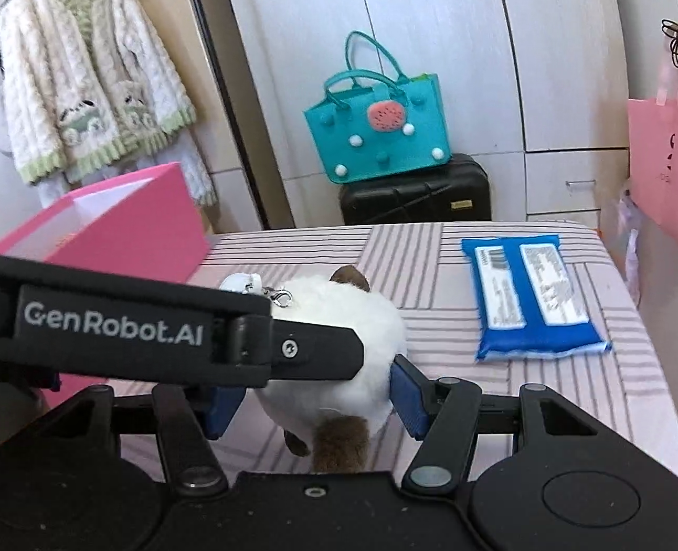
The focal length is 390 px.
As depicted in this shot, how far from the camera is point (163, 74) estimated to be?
959 mm

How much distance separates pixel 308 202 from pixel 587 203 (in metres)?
0.84

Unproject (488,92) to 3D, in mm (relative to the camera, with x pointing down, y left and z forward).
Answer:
(-468, -390, 877)

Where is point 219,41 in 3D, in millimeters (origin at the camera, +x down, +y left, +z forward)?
(-761, 375, 1065)

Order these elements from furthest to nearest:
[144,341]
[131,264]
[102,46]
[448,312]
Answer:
[102,46] > [131,264] > [448,312] > [144,341]

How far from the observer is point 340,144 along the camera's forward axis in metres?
0.85

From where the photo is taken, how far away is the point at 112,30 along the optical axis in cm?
82.9

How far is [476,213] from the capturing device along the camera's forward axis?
841 millimetres

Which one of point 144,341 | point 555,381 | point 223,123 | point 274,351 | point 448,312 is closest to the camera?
point 144,341

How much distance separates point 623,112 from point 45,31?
1.56m

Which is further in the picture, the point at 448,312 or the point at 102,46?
the point at 102,46

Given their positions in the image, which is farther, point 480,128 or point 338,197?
point 338,197

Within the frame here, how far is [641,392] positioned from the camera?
0.542 feet

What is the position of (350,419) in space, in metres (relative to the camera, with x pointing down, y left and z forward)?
(0.049, -0.004, 0.127)

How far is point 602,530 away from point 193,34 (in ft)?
4.38

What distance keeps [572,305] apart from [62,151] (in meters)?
1.04

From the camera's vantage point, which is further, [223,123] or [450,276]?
[223,123]

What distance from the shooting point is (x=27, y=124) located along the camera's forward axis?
0.67 metres

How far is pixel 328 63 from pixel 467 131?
1.327 feet

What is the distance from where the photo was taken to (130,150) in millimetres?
922

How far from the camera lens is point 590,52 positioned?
743mm

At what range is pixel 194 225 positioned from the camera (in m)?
0.39

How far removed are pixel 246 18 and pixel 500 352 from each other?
1042 mm
